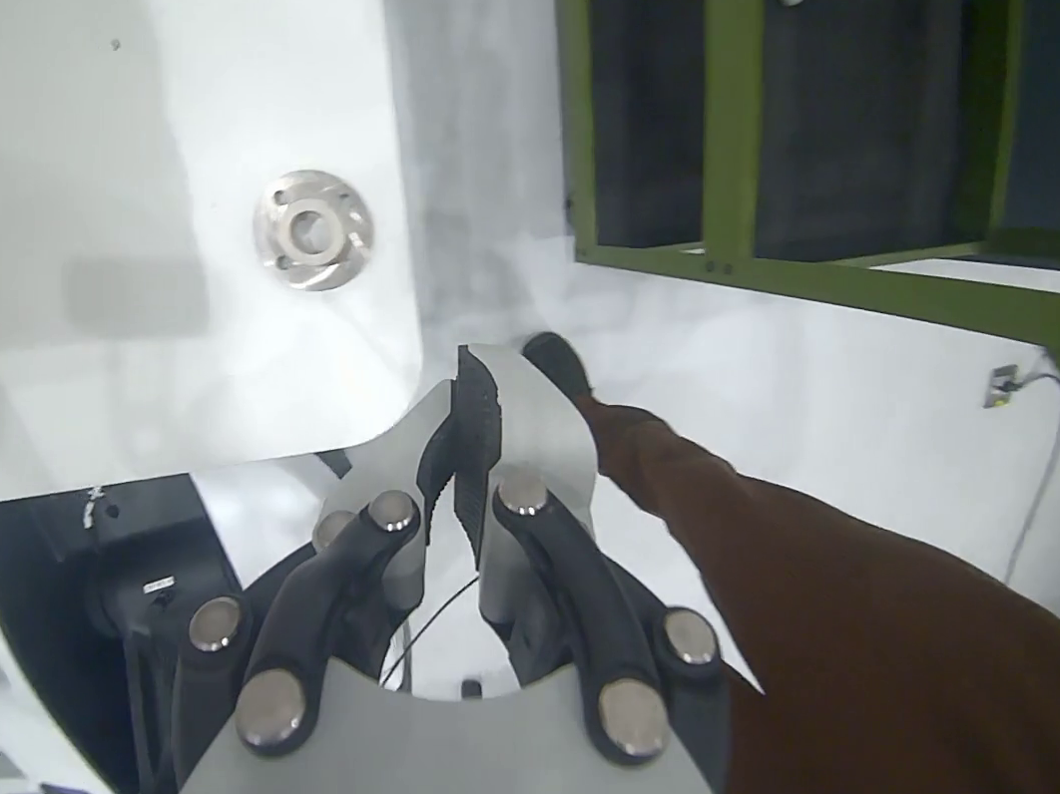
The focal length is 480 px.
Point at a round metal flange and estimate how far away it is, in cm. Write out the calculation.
Position in the image: (314, 231)
Edge pixels: (254, 230), (372, 230)
Span in pixels = 372 - 254 = 118 px
Physical span ≈ 5.6 cm
Distance = focal length * physical span / span in pixels = 480 * 5.6 / 118 = 22.8 cm
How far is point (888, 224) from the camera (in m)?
0.516
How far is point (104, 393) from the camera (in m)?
0.242
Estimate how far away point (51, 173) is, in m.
0.209
